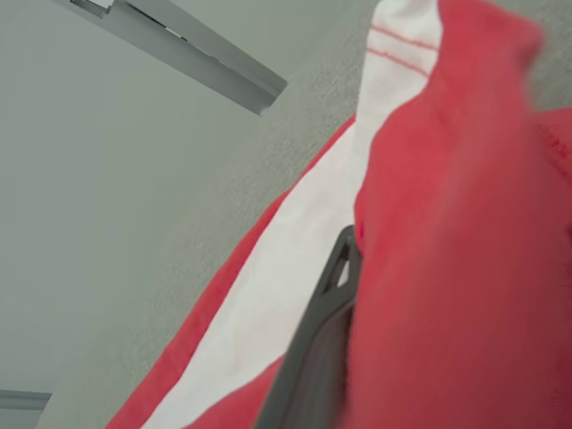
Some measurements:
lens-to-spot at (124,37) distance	51.6 cm.
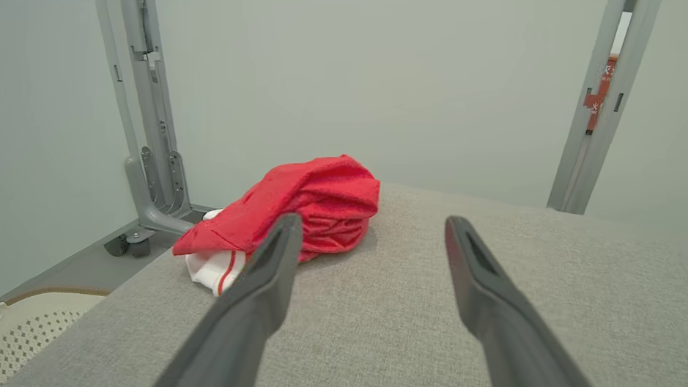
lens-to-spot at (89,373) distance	24.7 cm.
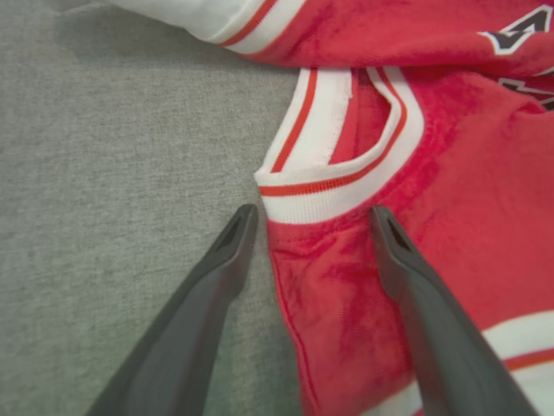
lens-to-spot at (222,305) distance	7.5 cm.
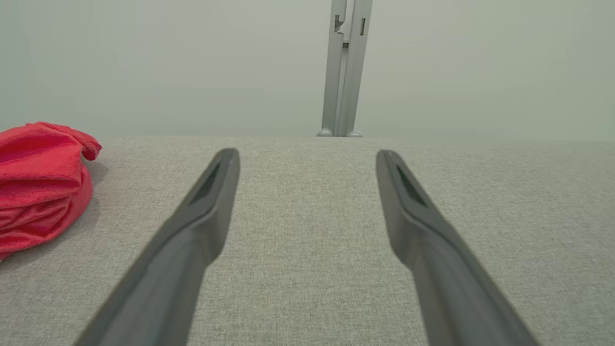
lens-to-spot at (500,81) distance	77.4 cm.
